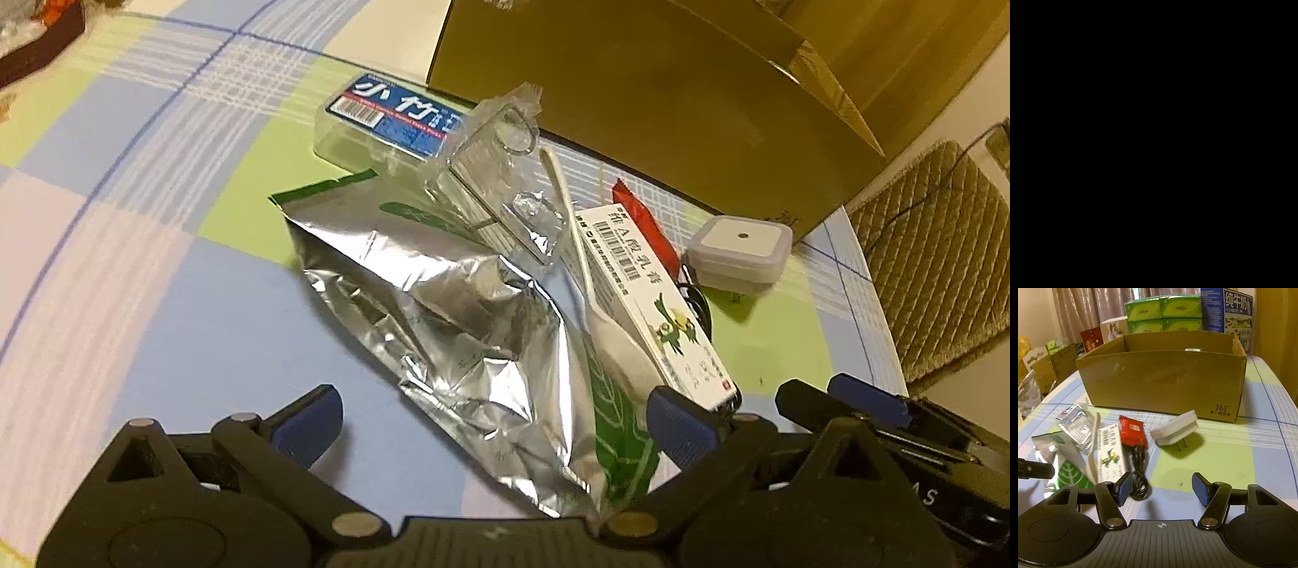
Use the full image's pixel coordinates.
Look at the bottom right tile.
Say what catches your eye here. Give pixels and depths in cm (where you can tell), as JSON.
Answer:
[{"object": "open cardboard box", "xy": [1162, 380], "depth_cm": 26.8}, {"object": "red packet", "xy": [1132, 430], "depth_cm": 26.1}, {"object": "coiled black cable", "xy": [1139, 482]}, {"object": "white plug adapter", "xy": [1175, 428], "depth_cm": 21.3}, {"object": "blue milk carton", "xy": [1227, 309], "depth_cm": 37.5}]

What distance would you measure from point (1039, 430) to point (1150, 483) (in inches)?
13.43

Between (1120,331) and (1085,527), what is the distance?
64.6 cm

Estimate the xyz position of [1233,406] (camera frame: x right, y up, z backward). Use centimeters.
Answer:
(12.8, 3.9, -25.3)

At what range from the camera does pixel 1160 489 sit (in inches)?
7.87

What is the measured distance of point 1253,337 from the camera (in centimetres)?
51.1

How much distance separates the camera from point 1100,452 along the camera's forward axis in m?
0.227

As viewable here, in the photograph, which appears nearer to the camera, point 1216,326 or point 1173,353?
point 1173,353

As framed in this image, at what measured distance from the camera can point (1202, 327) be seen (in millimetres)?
455

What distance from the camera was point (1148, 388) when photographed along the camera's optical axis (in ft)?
0.953

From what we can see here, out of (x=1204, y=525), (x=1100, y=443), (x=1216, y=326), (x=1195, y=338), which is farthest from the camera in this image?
(x=1216, y=326)

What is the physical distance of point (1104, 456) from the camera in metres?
0.220

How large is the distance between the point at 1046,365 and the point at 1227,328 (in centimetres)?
122.4

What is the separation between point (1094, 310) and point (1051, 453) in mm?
1670

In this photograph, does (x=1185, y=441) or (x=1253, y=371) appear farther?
(x=1253, y=371)

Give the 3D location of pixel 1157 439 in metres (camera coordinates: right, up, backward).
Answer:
(-0.001, -0.017, -0.246)

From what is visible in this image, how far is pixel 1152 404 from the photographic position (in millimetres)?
313

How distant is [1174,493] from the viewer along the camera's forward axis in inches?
7.62
